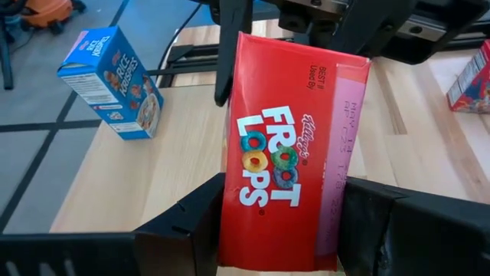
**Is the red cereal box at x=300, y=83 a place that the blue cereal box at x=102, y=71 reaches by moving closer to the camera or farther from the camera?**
closer

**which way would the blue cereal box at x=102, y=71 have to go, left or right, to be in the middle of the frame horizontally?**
right

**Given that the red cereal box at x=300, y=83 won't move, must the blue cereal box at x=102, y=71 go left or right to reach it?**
right

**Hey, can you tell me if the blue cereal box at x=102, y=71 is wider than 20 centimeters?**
No.

